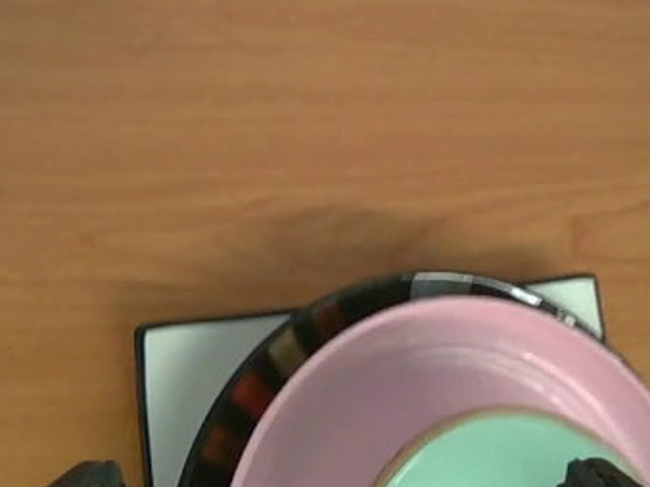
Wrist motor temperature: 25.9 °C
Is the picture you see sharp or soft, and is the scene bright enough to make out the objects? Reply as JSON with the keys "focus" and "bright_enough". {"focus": "soft", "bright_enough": true}
How much distance separates the camera from the pink plate at pixel x=300, y=482? Report lengths in metres. Format: JSON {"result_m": 0.265}
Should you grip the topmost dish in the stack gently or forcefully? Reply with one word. Gently
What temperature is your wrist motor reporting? 25.9 °C
What depth does the camera see the white square plate at pixel x=179, y=384 at? Report lengths in metres. Format: JSON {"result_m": 0.286}
Give the depth of the black-rimmed plate at pixel x=269, y=367 relative to the camera. Report lengths in metres. Format: JSON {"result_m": 0.272}
depth check: the spot at pixel x=116, y=394 beyond the spot at pixel x=591, y=4? Format: JSON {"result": false}
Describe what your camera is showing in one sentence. A stack of differently coloured dishes sits on a wood-grain surface, with the dark tips of my gripper showing at the bottom edge.
